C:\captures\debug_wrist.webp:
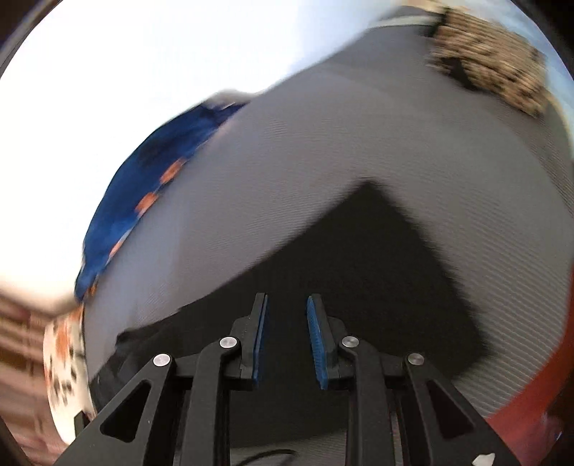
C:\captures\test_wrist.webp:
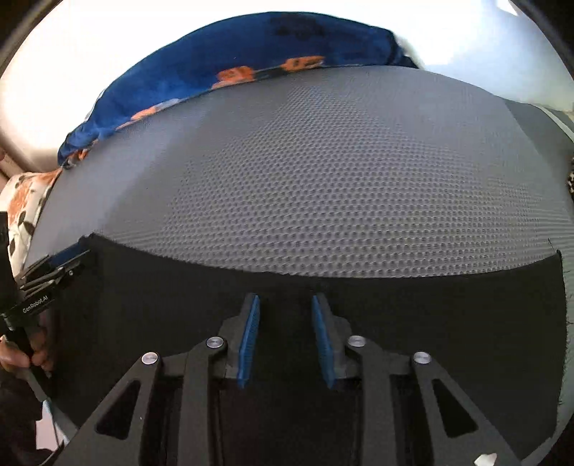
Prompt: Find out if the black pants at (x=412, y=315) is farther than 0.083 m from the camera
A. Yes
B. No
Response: A

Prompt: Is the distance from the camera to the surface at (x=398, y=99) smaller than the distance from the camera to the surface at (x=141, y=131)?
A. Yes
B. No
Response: A

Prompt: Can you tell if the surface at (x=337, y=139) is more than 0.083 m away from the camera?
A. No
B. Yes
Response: B

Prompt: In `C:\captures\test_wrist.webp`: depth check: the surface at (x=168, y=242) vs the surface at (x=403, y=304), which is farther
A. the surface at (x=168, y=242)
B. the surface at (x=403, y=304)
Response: A

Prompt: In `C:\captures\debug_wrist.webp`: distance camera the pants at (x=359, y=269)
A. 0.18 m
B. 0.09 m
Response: A

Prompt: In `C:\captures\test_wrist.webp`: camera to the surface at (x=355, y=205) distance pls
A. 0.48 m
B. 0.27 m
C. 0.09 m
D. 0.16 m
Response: D

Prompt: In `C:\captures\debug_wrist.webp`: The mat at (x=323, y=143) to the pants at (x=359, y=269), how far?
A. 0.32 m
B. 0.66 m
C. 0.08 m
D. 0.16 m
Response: D

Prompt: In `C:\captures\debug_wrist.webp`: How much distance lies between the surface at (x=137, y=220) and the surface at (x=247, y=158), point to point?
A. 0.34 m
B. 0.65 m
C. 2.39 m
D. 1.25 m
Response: A

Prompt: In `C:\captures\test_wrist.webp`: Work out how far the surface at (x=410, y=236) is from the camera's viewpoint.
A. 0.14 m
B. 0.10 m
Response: A

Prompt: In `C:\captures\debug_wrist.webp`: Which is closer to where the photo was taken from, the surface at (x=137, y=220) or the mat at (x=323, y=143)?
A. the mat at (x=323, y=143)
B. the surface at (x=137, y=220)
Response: A

